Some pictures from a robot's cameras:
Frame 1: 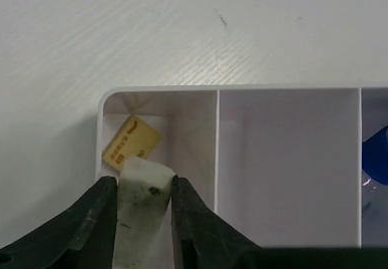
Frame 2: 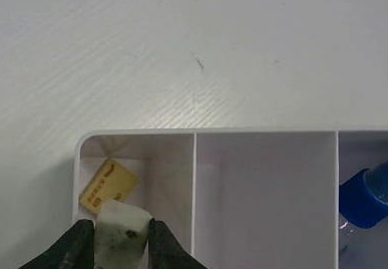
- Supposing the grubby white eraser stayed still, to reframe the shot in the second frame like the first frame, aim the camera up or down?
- down
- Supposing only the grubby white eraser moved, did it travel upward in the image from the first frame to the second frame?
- no
